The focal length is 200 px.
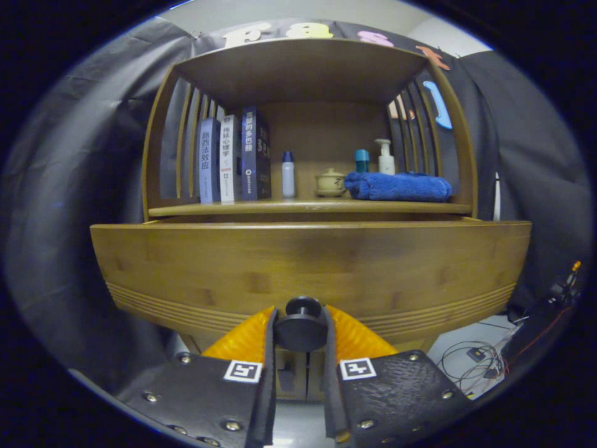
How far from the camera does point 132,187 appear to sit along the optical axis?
54.1 centimetres

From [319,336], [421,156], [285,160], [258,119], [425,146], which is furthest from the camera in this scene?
[285,160]

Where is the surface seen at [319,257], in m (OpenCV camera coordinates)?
(0.015, 0.028, 0.144)

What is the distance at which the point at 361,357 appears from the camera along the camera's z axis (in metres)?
0.07

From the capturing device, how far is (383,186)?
0.985ft

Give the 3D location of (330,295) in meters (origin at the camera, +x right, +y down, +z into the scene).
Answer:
(0.025, 0.064, 0.148)

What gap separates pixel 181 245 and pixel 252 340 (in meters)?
0.11

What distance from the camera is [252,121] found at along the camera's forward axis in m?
0.42

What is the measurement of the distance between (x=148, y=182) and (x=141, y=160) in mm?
488

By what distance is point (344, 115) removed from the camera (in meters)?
0.56

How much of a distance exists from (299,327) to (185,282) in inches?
4.60

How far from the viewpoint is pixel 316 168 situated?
1.940 feet

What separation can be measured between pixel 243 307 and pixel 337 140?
0.59 metres

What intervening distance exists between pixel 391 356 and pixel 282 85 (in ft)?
2.09

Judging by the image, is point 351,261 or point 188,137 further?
point 188,137

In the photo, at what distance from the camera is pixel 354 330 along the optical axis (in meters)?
0.10

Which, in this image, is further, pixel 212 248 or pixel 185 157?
pixel 185 157

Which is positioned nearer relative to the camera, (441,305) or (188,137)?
(441,305)

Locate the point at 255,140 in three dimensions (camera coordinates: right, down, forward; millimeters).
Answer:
(-98, -223, 429)

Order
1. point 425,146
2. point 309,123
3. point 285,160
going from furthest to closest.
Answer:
point 309,123 → point 285,160 → point 425,146

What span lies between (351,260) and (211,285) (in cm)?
11.8

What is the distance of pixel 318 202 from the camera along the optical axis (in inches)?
10.10

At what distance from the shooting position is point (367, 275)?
0.471ft
